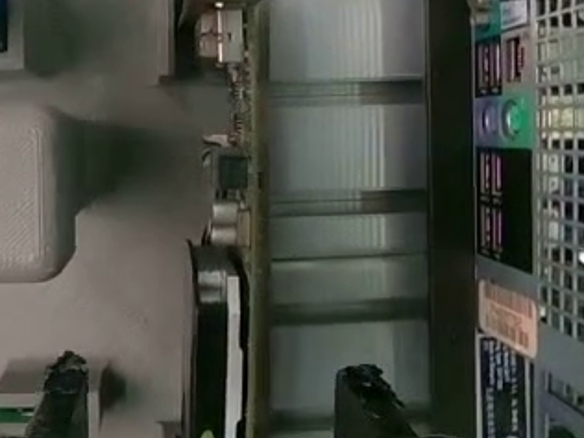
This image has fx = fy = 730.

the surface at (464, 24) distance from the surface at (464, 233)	0.07 m.
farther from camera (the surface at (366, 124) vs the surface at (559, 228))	The surface at (366, 124).
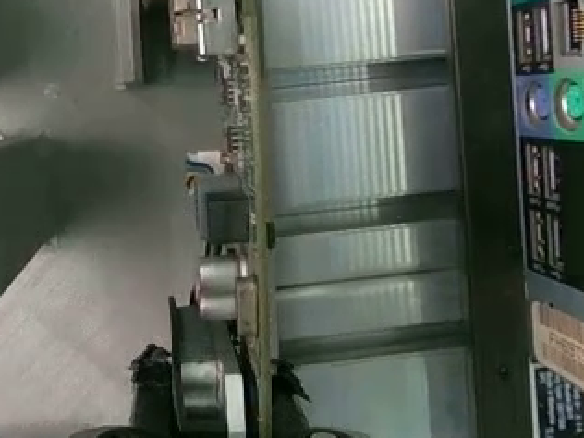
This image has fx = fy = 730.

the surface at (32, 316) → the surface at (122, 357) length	0.03 m.
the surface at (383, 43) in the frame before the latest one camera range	0.26 m.
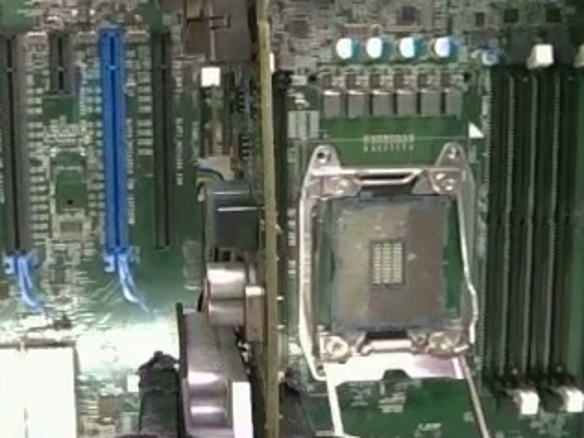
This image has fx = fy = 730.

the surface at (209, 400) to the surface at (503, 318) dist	0.24 m.
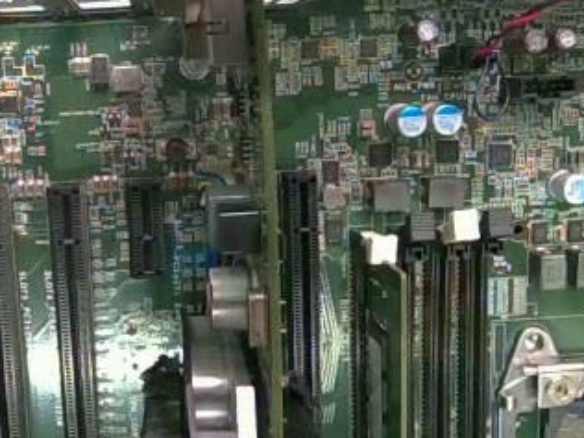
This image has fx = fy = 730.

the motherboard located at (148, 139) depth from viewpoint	0.19 m.
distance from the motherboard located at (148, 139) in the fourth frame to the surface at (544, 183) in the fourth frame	0.11 m.
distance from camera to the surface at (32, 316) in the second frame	0.20 m.
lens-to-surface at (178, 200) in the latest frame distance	0.19 m.
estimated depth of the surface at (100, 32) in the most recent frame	0.18 m.
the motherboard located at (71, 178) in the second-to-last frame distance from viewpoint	0.29 m.
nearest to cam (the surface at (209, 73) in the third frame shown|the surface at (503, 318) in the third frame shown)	The surface at (209, 73) in the third frame shown.
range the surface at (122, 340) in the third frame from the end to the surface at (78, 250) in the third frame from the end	0.03 m.
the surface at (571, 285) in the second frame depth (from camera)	0.19 m.
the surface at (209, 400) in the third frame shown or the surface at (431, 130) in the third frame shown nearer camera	The surface at (209, 400) in the third frame shown.
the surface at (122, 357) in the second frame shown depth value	0.21 m.
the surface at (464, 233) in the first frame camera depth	0.26 m.
